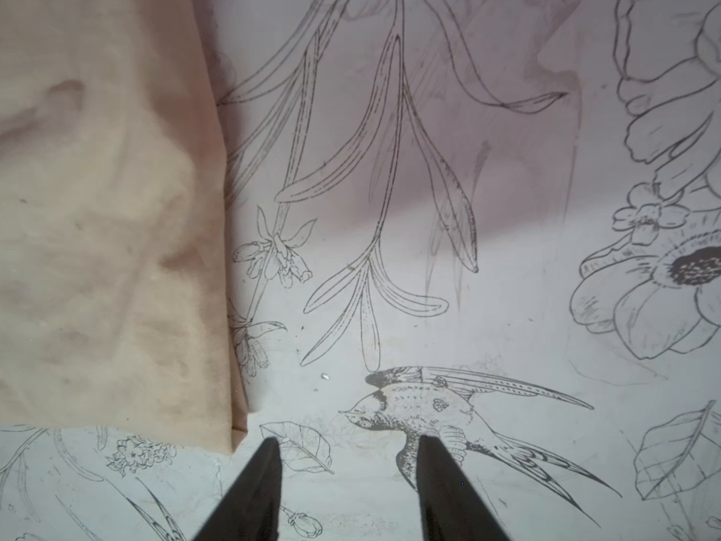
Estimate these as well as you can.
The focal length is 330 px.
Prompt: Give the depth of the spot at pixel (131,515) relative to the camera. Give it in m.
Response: Roughly 0.230 m from the viewpoint.

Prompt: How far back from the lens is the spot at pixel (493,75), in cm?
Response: Depth: 12.6 cm.

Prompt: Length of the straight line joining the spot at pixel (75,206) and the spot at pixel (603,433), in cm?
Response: Approximately 26.0 cm.

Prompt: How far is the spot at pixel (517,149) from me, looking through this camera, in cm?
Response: Estimated at 13.3 cm.

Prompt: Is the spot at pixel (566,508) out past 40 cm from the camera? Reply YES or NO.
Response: NO

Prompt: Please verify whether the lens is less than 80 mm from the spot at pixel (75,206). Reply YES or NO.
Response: NO

